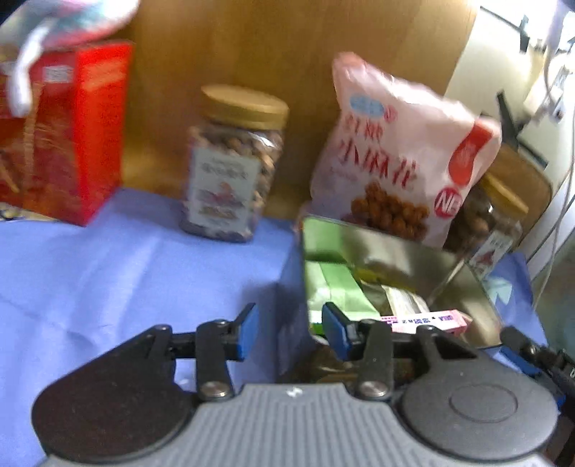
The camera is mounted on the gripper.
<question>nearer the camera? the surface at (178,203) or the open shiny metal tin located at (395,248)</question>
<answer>the open shiny metal tin located at (395,248)</answer>
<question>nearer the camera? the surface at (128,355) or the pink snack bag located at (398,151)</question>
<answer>the surface at (128,355)</answer>
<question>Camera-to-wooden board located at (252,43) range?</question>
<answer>~22.4cm</answer>
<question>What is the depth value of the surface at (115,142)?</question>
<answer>~25.7cm</answer>
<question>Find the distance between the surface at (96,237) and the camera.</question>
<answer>~23.2cm</answer>
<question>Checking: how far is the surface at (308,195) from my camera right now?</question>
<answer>~34.8cm</answer>
